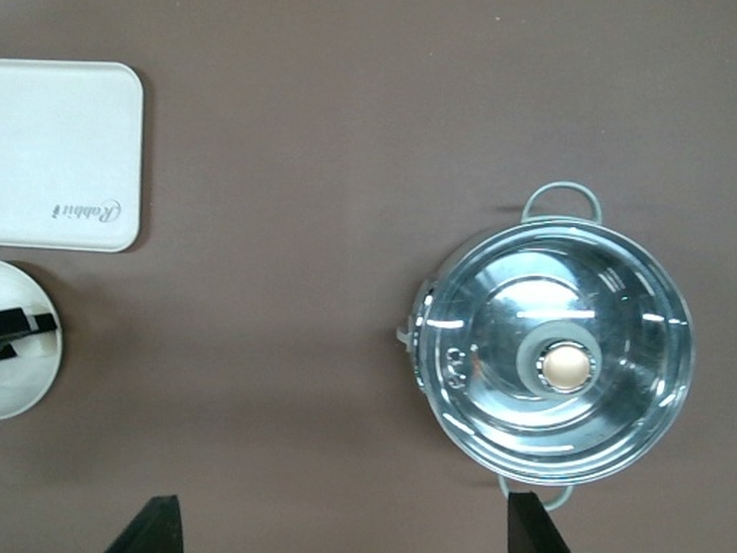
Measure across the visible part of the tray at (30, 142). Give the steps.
True size ≈ 22.2 cm
Opposite edges: (27, 246), (33, 60)
Apparent size = √((33 - 27)² + (246 - 60)²) = 186 px
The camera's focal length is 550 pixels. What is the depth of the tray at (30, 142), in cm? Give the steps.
Depth = focal length · true size / apparent size = 550 · 22.2 / 186 = 65.6 cm
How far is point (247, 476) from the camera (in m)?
0.673
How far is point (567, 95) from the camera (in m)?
0.604
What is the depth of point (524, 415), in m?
0.557
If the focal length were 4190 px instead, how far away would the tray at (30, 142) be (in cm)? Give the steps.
Depth = focal length · true size / apparent size = 4190 · 22.2 / 186 = 500.1 cm
